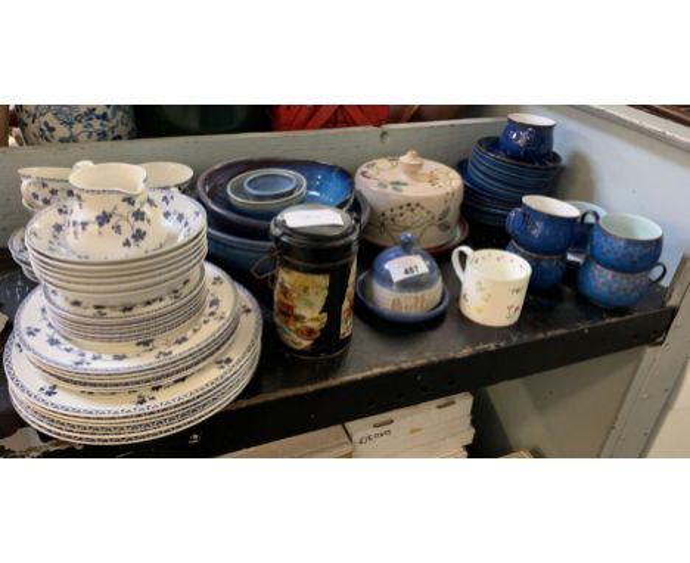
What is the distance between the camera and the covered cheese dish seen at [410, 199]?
1251 millimeters
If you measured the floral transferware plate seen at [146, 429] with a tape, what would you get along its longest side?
250 millimeters
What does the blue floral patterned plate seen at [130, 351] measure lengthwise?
236 millimeters
